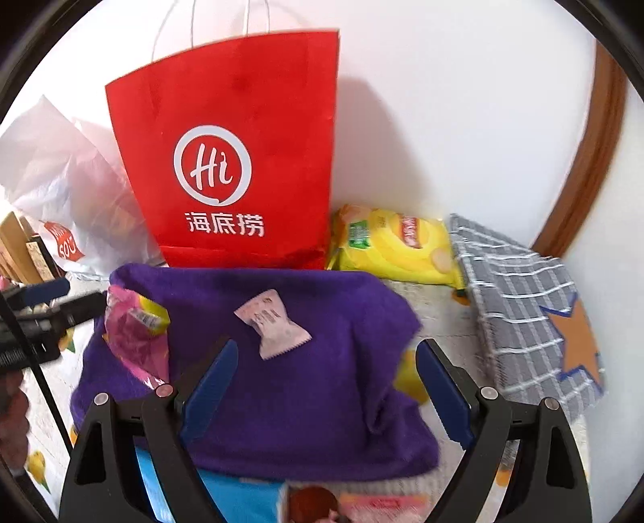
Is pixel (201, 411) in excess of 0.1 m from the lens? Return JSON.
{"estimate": false}
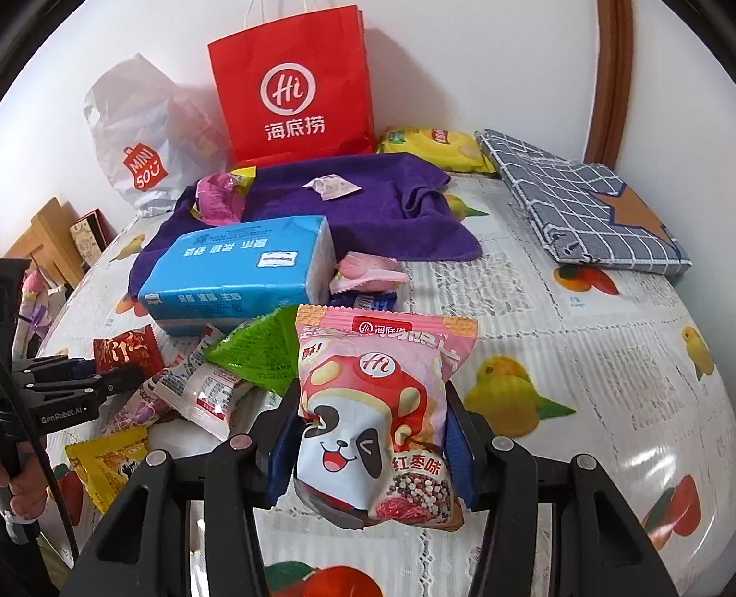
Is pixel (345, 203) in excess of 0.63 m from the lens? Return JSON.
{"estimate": false}
